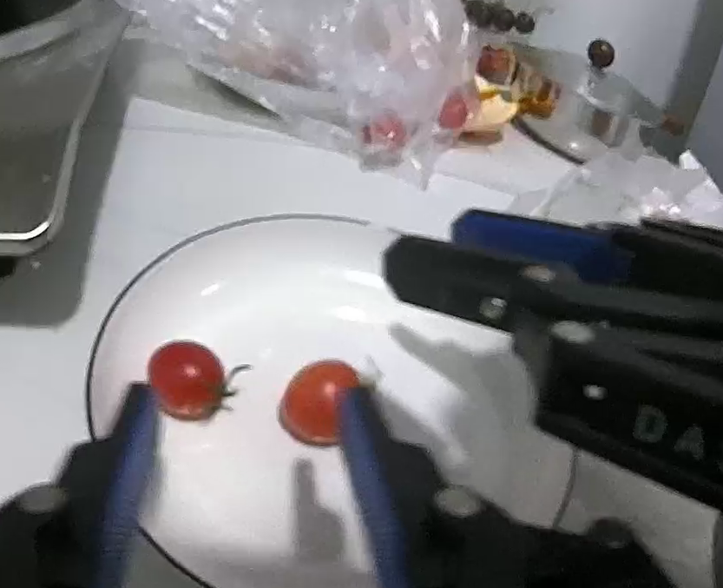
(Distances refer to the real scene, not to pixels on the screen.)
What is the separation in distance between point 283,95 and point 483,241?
239 millimetres

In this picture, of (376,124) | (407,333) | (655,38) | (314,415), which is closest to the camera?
(314,415)

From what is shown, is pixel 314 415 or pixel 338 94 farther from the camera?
pixel 338 94

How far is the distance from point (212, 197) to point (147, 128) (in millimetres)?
98

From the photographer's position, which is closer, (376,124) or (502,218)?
(502,218)

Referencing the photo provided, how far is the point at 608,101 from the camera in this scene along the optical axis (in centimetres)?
47.2

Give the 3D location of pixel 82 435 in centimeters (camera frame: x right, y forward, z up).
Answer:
(-9.8, 16.7, -5.3)

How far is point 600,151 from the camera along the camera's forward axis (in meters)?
0.447

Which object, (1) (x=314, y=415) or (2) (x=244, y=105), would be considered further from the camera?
(2) (x=244, y=105)

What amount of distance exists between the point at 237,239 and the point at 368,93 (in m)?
0.175

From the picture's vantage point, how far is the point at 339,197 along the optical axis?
31.9 cm

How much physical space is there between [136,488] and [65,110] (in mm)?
162

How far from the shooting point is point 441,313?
0.129 m

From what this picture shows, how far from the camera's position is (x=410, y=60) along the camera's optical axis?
33.6cm

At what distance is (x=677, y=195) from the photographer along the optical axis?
31.0 cm

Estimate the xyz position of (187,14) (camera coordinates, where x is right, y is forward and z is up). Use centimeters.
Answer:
(-11.2, 31.3, 19.2)

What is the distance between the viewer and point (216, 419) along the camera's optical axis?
0.591 feet

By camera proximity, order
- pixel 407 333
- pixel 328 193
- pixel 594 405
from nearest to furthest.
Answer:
pixel 594 405 → pixel 407 333 → pixel 328 193

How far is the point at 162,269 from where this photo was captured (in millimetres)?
195

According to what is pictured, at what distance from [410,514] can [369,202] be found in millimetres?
257

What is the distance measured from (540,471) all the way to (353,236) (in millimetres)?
130

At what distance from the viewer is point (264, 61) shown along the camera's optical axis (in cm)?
33.8

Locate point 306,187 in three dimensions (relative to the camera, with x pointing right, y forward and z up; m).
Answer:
(-0.033, 0.321, 0.065)
